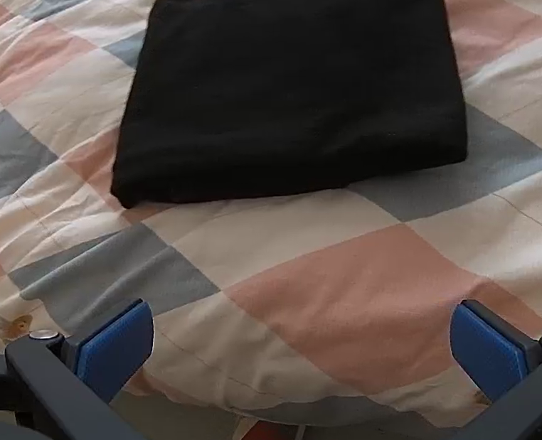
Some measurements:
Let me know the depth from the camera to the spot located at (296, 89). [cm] About 41.9cm
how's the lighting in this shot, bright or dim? fairly dim, soft indoor light
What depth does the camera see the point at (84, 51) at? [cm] About 55.5cm
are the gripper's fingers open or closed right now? The gripper's fingers are wide open.
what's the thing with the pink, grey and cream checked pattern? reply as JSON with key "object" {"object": "bedspread"}
